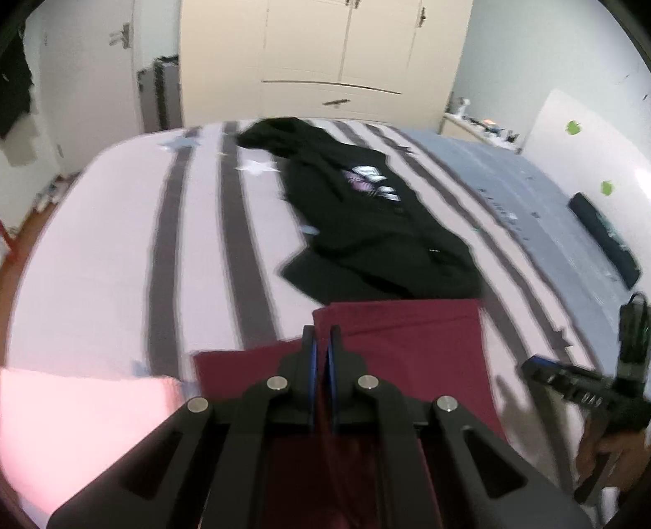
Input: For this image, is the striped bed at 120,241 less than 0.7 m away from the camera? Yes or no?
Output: yes
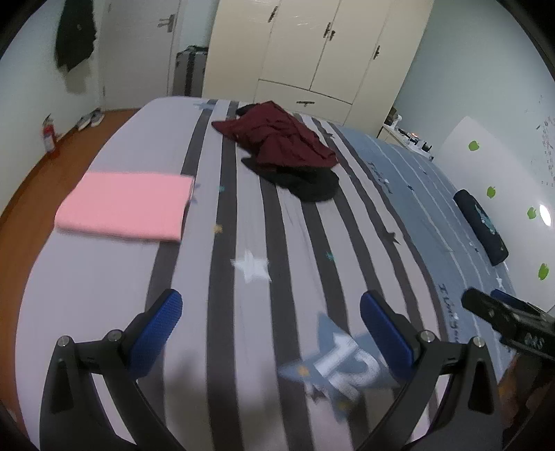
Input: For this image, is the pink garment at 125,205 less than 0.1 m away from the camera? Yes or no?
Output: no
